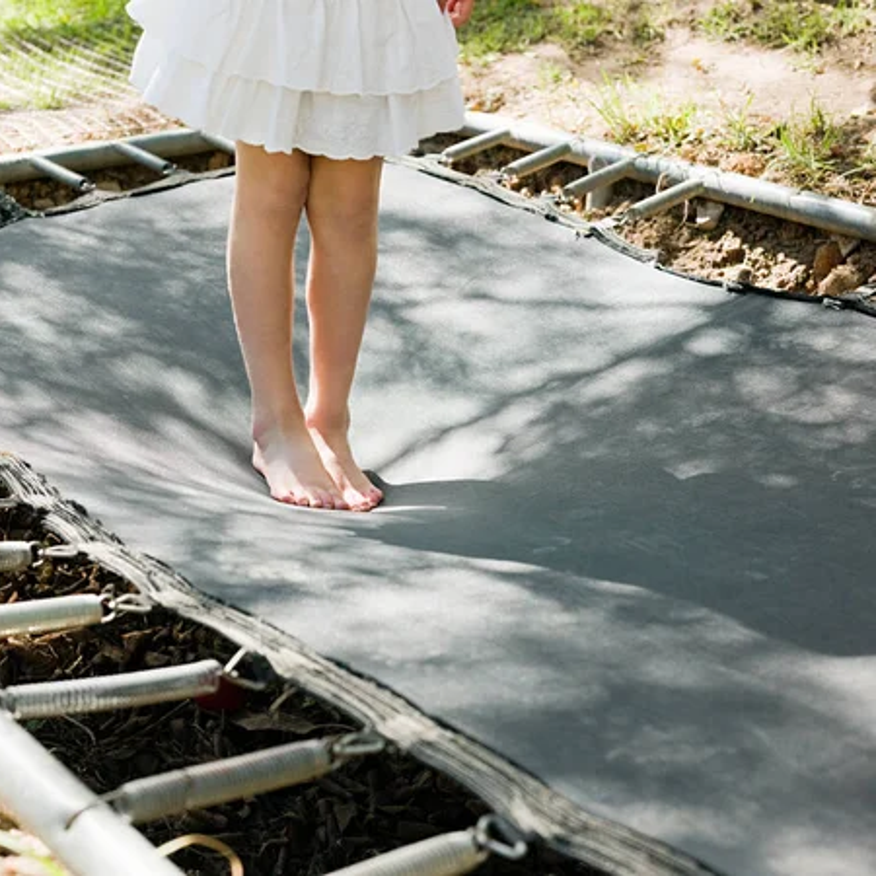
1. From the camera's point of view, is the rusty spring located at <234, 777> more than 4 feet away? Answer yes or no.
yes
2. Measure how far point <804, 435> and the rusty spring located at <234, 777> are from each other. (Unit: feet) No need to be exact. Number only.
3
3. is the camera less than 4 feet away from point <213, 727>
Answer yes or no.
no
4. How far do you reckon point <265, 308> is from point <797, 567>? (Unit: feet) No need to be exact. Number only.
2
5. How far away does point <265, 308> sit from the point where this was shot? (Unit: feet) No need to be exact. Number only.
8
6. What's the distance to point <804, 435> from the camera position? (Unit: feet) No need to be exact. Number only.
8
